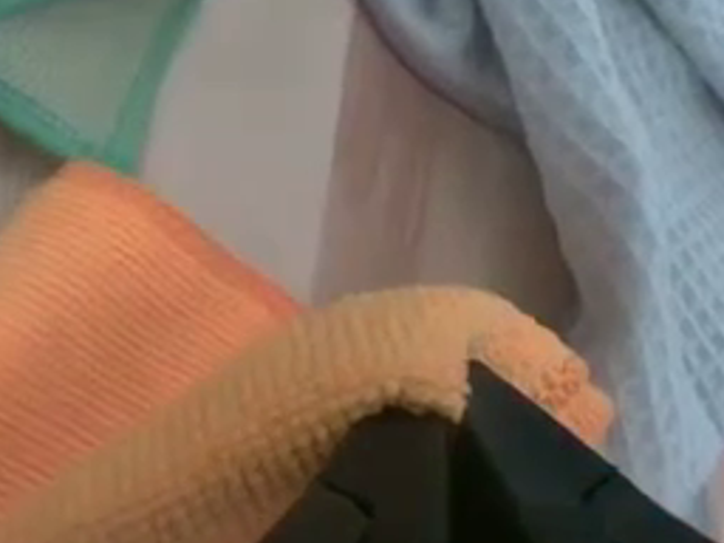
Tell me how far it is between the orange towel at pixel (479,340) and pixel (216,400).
31 mm
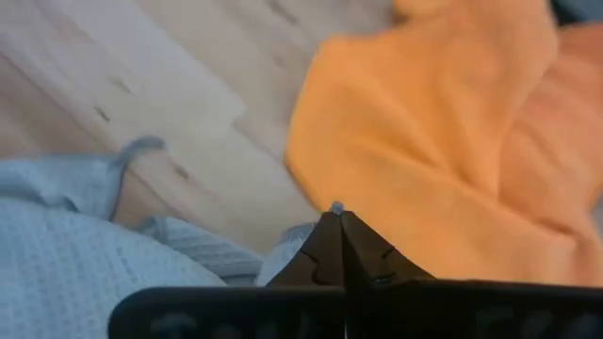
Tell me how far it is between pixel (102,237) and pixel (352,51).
225 mm
